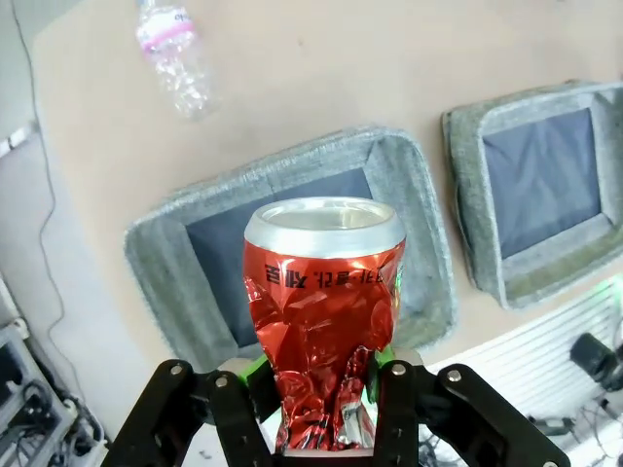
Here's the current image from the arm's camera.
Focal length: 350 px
(1) What is the Euclidean distance between the point at [61, 253] and the crushed red can at [321, 321] (cm)? Digits only.
Solution: 162.8
(2) Estimate depth: the crushed red can at [321, 321]. (Unit: cm) Digits only.
Solution: 10.5
(3) What's the distance to the point at [594, 63] from the camera position (cm)? Digits only.
Solution: 34.3
(4) which is nearer, the point at [515, 42] or the point at [76, 392]
Solution: point at [515, 42]
(5) how far away is the point at [515, 42] from the point at [76, 392]
(Unit: cm) Digits only.
Solution: 223.0
(6) Checking: how far is the point at [420, 265] from my camera right now (cm)? Digits only.
Solution: 38.5
